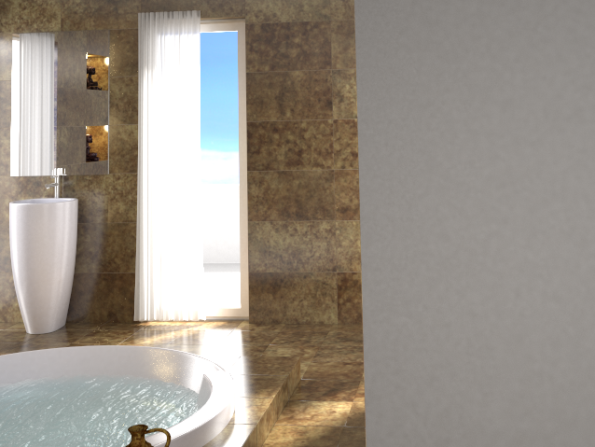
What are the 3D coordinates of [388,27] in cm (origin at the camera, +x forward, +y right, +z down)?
(188, 22, -46)

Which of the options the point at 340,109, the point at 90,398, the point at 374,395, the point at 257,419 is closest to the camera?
the point at 374,395

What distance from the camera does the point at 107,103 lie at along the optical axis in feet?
19.9

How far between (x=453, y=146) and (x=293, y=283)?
4139 mm

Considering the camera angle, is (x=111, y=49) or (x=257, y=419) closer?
(x=257, y=419)

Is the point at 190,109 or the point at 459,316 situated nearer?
the point at 459,316

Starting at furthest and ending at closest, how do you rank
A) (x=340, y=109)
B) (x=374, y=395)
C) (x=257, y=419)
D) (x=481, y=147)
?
(x=340, y=109) → (x=257, y=419) → (x=374, y=395) → (x=481, y=147)

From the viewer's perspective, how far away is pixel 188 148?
5954 mm

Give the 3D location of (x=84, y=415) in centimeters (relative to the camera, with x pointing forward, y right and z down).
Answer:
(413, -98, 86)

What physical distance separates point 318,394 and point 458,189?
110 inches

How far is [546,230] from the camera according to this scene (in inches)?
73.6

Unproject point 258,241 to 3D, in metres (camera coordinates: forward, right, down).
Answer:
(5.98, -0.27, 0.11)

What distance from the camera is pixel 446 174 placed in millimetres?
1896

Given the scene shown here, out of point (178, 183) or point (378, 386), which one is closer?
point (378, 386)

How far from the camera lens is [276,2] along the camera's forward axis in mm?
5730

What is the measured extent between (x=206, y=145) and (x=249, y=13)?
15.2 meters

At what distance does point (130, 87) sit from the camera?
6020mm

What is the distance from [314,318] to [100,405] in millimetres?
2021

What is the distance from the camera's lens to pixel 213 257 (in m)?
8.77

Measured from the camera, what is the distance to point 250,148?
590cm

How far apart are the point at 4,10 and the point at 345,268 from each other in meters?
3.24

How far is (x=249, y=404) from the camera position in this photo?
13.2 ft

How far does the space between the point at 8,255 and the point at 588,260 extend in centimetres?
530
